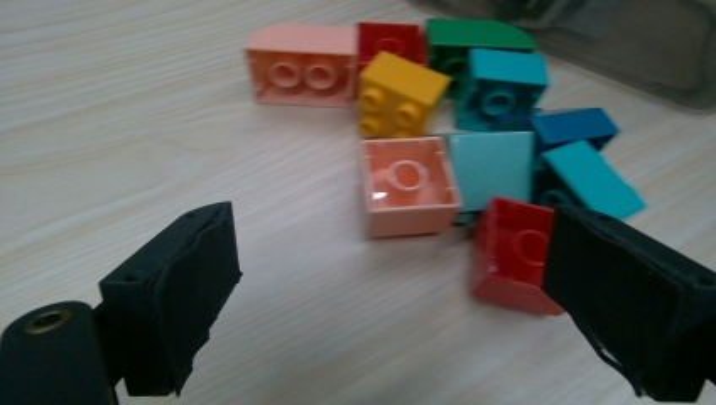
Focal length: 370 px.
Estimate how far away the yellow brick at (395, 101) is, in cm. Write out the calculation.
True size ~ 3.2 cm
Endpoints: (358, 86), (430, 116)
Size in pixels = sqrt((430 - 358)**2 + (116 - 86)**2) = 78 px
Distance = focal length * true size / size in pixels = 370 * 3.2 / 78 = 15.2 cm
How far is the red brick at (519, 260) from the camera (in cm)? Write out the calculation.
True size ~ 3.7 cm
Endpoints: (516, 308), (523, 203)
Size in pixels = sqrt((523 - 516)**2 + (308 - 203)**2) = 105 px
Distance = focal length * true size / size in pixels = 370 * 3.7 / 105 = 13.0 cm
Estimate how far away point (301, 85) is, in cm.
17.6
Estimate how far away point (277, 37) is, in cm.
15.9
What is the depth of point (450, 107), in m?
0.184
